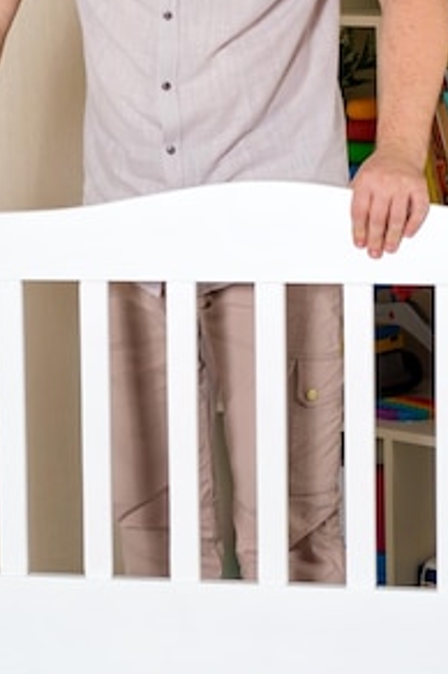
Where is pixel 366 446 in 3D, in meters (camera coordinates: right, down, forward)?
(0.13, 0.10, 1.97)

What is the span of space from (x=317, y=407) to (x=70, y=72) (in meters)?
0.89

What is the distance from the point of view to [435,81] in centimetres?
204

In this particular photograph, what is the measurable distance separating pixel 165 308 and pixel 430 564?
0.93 meters

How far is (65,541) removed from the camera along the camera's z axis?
9.81 ft

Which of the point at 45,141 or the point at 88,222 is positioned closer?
the point at 88,222

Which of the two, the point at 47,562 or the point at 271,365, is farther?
the point at 47,562

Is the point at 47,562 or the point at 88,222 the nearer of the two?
the point at 88,222

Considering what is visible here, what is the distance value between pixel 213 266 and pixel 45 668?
17.2 inches

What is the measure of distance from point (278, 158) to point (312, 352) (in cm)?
21

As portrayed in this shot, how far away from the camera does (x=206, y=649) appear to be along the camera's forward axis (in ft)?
6.63

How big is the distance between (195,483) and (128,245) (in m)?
0.24

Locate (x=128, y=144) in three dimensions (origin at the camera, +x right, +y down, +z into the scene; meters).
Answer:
(-0.10, -0.20, 2.17)

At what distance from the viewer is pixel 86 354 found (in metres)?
2.03

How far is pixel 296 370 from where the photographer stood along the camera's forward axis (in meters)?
2.18

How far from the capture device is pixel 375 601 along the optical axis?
1.97 metres

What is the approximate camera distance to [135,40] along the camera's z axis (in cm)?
212

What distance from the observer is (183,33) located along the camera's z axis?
6.87 ft

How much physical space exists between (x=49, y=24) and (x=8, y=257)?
903 mm

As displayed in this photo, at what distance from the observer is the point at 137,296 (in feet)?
7.35

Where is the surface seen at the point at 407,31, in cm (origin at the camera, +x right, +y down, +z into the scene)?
(18, -30, 205)
